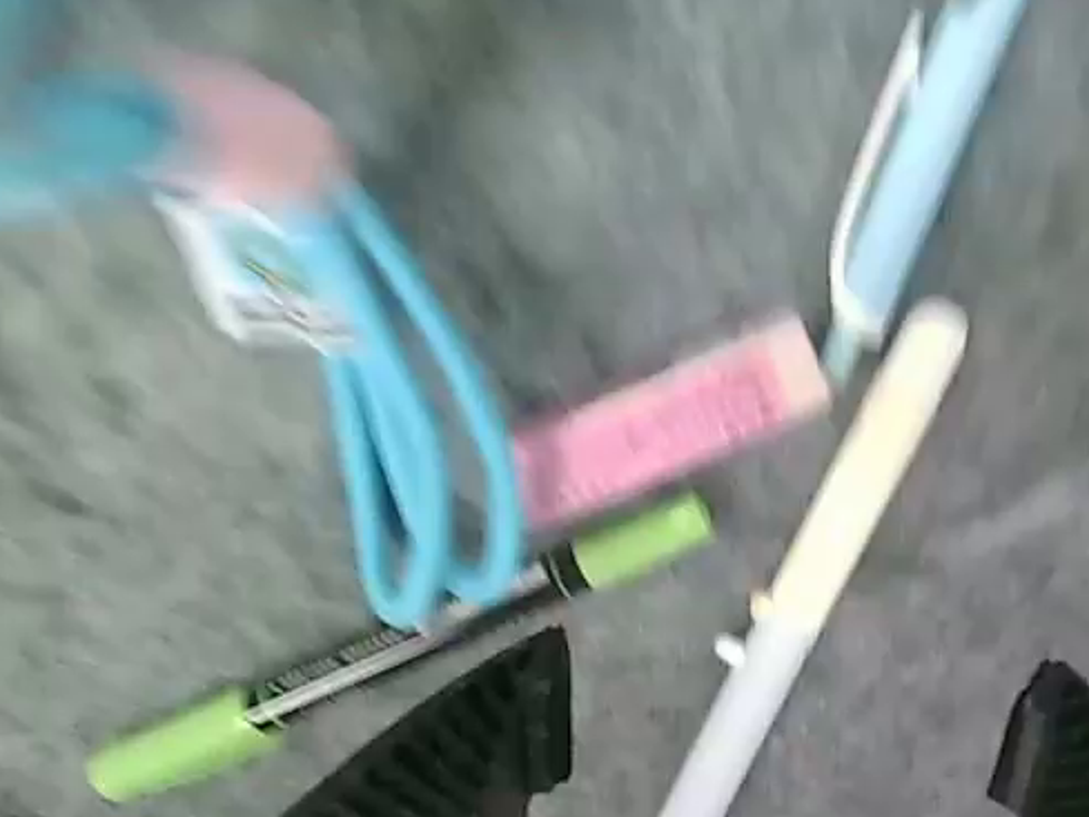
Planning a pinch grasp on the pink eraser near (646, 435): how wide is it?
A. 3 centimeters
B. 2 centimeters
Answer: B. 2 centimeters
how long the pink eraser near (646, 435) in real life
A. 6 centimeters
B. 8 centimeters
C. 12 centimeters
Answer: A. 6 centimeters
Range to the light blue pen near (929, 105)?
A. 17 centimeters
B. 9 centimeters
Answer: A. 17 centimeters
